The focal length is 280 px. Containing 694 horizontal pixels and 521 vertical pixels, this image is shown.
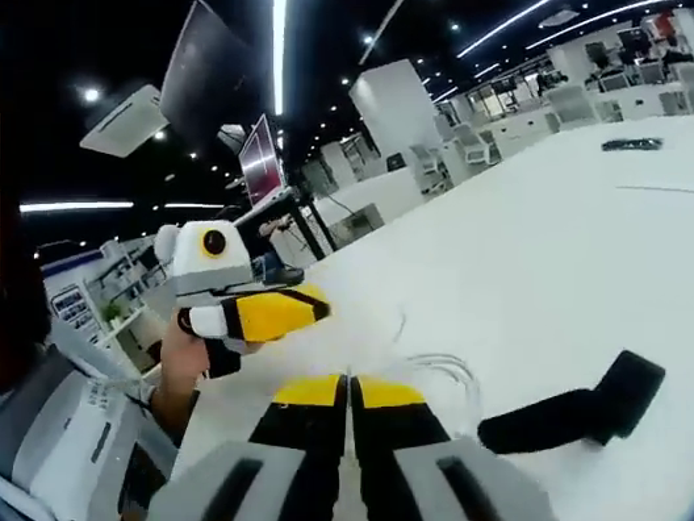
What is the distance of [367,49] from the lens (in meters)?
3.46

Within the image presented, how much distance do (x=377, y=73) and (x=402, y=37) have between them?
0.85 metres

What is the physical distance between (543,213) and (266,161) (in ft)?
2.42

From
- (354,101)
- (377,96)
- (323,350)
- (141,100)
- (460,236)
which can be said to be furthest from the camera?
(354,101)

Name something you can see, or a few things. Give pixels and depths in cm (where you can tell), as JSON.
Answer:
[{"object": "wired earphones", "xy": [444, 372], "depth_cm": 16.1}, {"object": "Velcro strap", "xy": [573, 413]}]

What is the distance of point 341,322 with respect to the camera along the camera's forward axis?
0.30 meters

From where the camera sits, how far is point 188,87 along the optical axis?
0.70m

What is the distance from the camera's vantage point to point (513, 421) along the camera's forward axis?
0.270ft

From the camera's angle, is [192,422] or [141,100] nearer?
[192,422]

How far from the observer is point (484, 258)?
0.27 m

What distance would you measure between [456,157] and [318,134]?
3.32 metres

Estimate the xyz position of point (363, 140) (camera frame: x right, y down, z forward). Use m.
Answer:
(0.327, -2.411, 5.204)

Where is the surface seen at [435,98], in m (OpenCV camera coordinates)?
(1.866, -3.411, 4.915)

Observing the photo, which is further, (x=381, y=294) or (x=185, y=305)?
(x=381, y=294)

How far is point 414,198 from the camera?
2.08m

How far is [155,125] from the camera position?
220.3cm

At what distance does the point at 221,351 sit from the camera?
8.80 inches

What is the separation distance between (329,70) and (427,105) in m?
1.83
